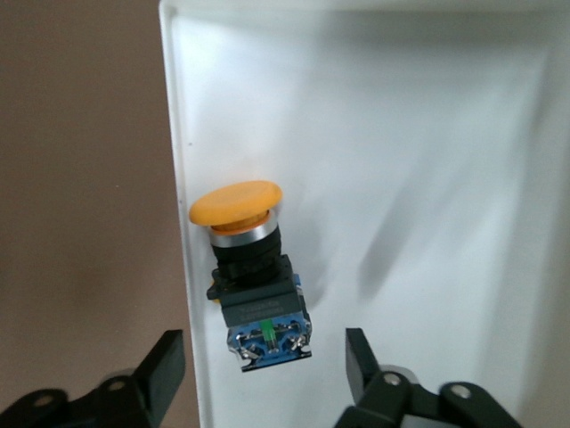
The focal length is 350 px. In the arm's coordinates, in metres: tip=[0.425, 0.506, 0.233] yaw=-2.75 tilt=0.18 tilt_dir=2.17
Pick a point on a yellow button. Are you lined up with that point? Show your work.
Yellow button: at (240, 202)
Where the gripper would land: (265, 283)
Error right in the image ≈ -0.013 m
Error up in the image ≈ 0.053 m
Image right, in the arm's axes = (cos(yaw), sin(yaw)) = (cos(-2.75), sin(-2.75)) = (-0.924, -0.382)
Image up, in the arm's axes = (-sin(yaw), cos(yaw)) = (0.382, -0.924)
Move = error right * image right + error up * image up = -0.013 * (-0.924, -0.382) + 0.053 * (0.382, -0.924) = (0.032, -0.044) m
New position = tip + move = (0.425, 0.506) + (0.032, -0.044) = (0.457, 0.462) m
Distance to move = sqrt(0.032^2 + (-0.044)^2) = 0.054 m
Lined up (within 0.02 m)? 0.054 >= 0.02, so no
